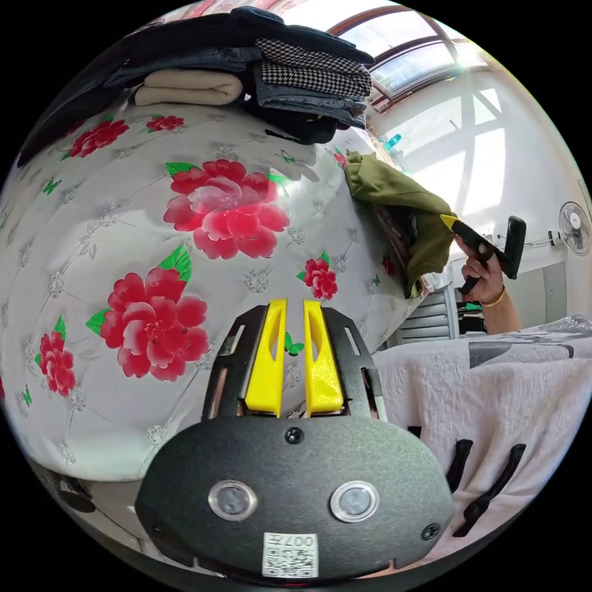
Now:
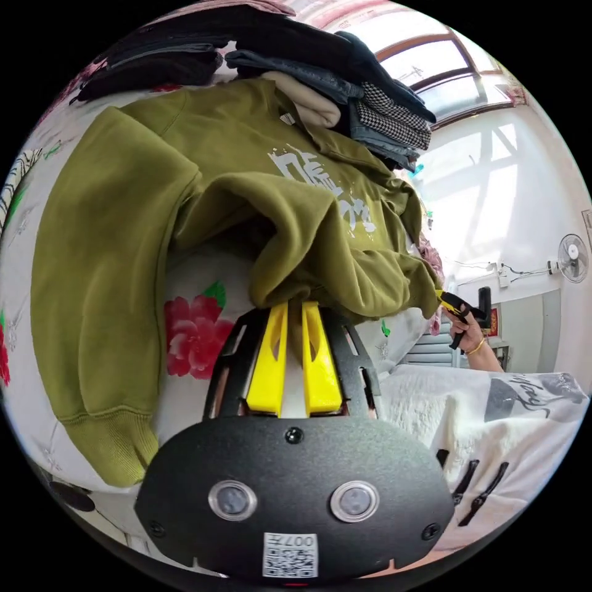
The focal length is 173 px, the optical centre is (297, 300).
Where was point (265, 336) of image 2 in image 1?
moved
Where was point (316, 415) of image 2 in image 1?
on the gripper
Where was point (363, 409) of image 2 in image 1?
on the gripper
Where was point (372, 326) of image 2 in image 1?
hidden
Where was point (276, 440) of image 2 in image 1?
on the gripper
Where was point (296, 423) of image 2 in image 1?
on the gripper
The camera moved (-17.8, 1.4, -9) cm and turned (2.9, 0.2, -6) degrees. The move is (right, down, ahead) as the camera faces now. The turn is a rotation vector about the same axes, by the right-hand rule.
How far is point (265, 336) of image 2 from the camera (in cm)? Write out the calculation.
Same point in image 1: it moved, so can't triangulate
Depth by eye ≈ 9.0 cm
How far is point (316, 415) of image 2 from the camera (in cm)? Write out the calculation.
Same point in image 1: it moves with the camera, so can't triangulate
Depth by eye ≈ 6.1 cm
